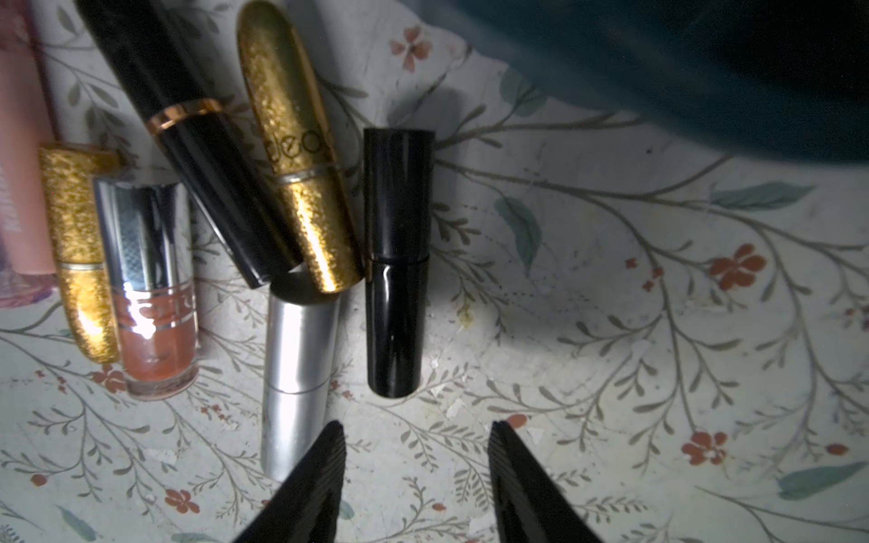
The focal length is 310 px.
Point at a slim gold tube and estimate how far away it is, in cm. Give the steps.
Location: (276, 64)
Edge pixels: (267, 154), (331, 136)
Span in the image = √((331 − 267)² + (154 − 136)²) = 66 px
Real span ≈ 1.8 cm
Distance = focal length × real span / span in the image = 310 × 1.8 / 66 = 8.5 cm
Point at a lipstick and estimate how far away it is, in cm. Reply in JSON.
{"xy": [399, 151], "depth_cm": 8.0}
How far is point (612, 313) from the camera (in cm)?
11.0
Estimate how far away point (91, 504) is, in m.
0.17
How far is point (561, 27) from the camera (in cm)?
7.9
